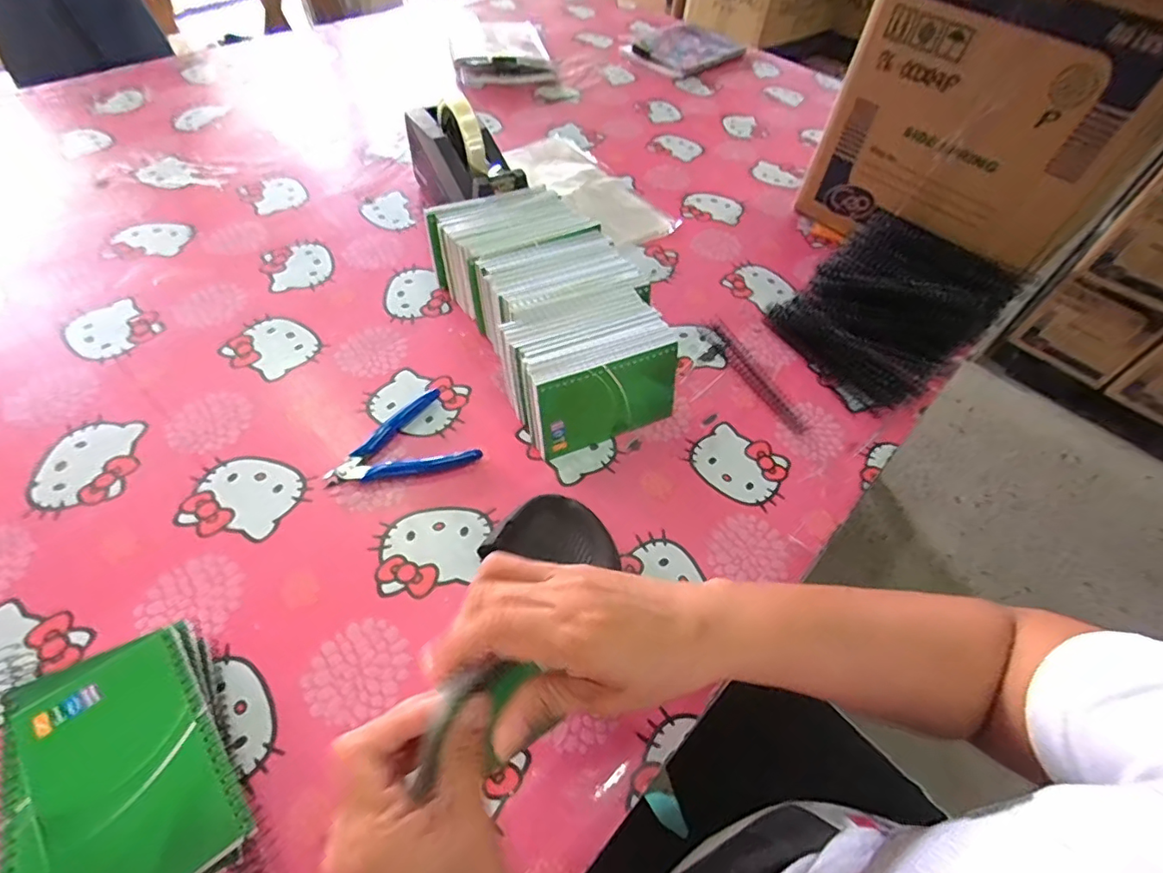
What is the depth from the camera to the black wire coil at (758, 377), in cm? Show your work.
Opposite edges: (709, 324), (803, 434)
Physical span across the view ≈ 14.6 cm
Span in pixels = √((803 − 709)² + (434 − 324)²) = 145 px
Focal length ≈ 540 px
Distance from the camera = focal length × physical span ÷ span in pixels = 540 × 14.6 ÷ 145 = 54.4 cm
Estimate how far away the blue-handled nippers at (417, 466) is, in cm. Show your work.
Opposite edges: (324, 475), (438, 400)
Physical span across the view ≈ 11.7 cm
Span in pixels = √((438 − 324)² + (475 − 400)²) = 136 px
Distance from the camera = focal length × physical span ÷ span in pixels = 540 × 11.7 ÷ 136 = 46.5 cm
